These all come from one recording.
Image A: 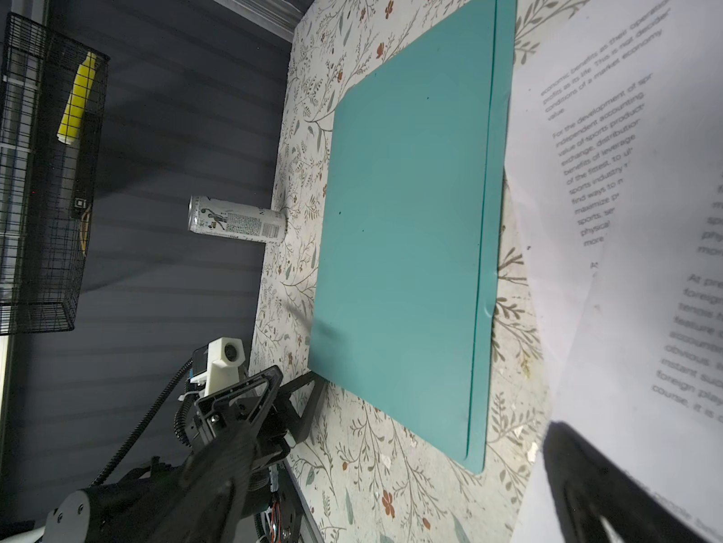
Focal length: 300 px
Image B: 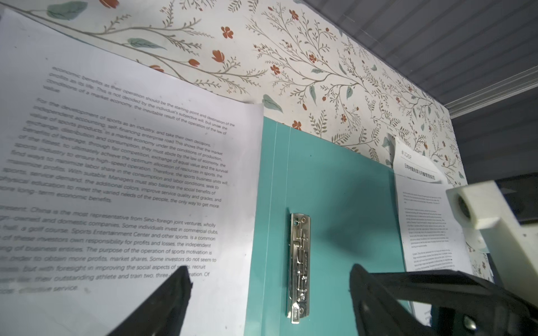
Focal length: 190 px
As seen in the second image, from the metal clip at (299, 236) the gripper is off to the left.
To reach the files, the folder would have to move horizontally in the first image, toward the right.
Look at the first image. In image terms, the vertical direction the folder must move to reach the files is up.
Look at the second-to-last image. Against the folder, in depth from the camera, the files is closer.
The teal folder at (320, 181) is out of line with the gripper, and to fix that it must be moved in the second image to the left.
